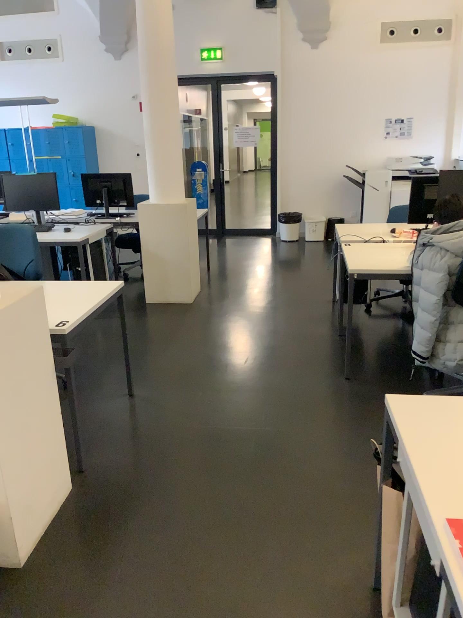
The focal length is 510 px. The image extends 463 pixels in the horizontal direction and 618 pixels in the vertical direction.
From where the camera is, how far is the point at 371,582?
1.78m

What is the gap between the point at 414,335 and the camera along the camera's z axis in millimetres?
2850

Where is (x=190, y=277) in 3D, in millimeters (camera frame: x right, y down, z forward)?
(-386, -237, 4953)

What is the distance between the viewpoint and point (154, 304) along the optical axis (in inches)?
193

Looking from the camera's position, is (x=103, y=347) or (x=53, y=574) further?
(x=103, y=347)

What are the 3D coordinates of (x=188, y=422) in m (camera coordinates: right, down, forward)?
(-0.23, 0.67, 2.84)

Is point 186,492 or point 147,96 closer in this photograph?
point 186,492

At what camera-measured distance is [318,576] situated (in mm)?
1810

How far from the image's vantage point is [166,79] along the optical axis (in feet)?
14.7

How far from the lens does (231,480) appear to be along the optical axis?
2.34 meters

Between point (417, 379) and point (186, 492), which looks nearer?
point (186, 492)

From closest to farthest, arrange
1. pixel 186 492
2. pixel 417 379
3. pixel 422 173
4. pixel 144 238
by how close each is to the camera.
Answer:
1. pixel 186 492
2. pixel 417 379
3. pixel 422 173
4. pixel 144 238

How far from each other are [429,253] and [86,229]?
10.5 feet

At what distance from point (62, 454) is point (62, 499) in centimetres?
20

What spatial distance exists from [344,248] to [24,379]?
94.6 inches

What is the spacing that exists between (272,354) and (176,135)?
227 cm

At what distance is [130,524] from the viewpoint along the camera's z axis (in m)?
2.09

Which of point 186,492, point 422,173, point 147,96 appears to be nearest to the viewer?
point 186,492

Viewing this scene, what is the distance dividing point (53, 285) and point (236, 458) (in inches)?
54.6

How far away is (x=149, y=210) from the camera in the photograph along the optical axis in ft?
15.8

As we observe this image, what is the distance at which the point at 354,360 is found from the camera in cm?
329

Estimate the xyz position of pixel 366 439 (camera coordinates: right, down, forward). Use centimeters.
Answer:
(71, 71, 267)

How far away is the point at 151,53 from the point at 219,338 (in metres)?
2.51
